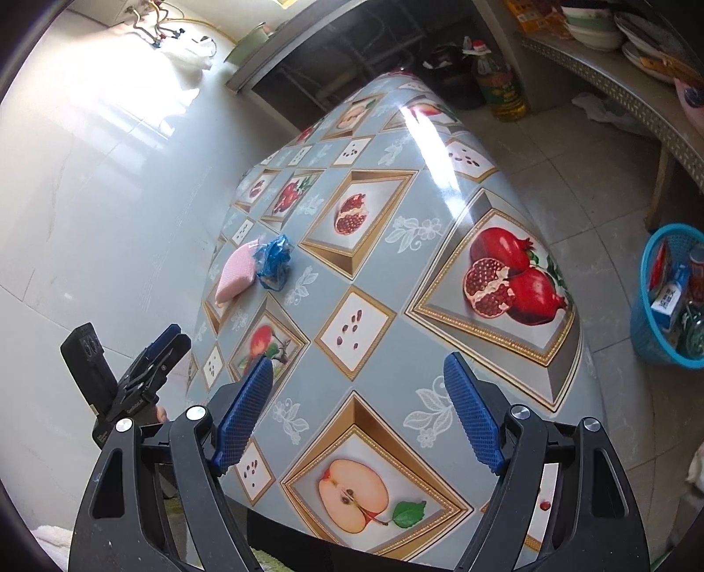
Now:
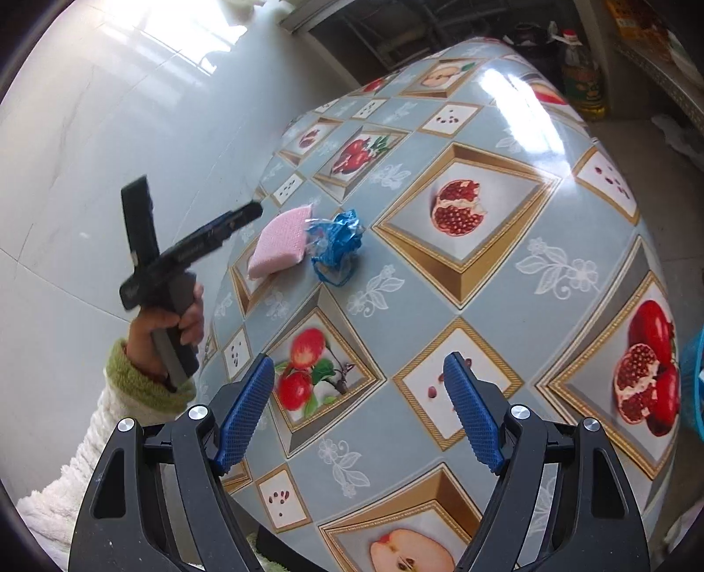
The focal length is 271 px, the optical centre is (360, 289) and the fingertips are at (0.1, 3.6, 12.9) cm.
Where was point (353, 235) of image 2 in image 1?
[281, 249]
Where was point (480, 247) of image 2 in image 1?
[364, 235]
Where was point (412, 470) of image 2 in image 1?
[334, 403]
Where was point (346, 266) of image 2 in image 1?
[281, 275]
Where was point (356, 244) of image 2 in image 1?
[285, 257]
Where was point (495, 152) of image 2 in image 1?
[377, 168]
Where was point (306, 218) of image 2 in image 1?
[254, 249]
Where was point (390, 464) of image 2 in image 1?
[319, 404]
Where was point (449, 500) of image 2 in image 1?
[364, 421]
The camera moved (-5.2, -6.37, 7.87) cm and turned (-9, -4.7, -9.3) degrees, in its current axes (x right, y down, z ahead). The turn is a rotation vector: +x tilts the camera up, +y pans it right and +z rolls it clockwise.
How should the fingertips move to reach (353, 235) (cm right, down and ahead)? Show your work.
Same point in image 1: (281, 249)
Lens distortion: too large to triangulate
Estimated depth ≈ 24.0 cm
Right of the camera = (x - centre x) * depth / focal length = (353 - 360) * 24.0 / 271 = -0.6 cm
Down from the camera = (y - centre y) * depth / focal length = (235 - 289) * 24.0 / 271 = -4.8 cm
Offset = (right, down, depth) - fingertips = (-0.6, -4.8, 24.0) - (0.1, 3.6, 12.9) = (-0.7, -8.4, 11.1) cm
Between the fingers? no
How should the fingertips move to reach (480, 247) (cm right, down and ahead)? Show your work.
Same point in image 1: (364, 235)
Lens distortion: too large to triangulate
Estimated depth ≈ 18.7 cm
Right of the camera ≈ 9.0 cm
Down from the camera ≈ -3.2 cm
Offset = (right, down, depth) - fingertips = (9.0, -3.2, 18.7) - (0.1, 3.6, 12.9) = (8.9, -6.8, 5.8) cm
Between the fingers? no
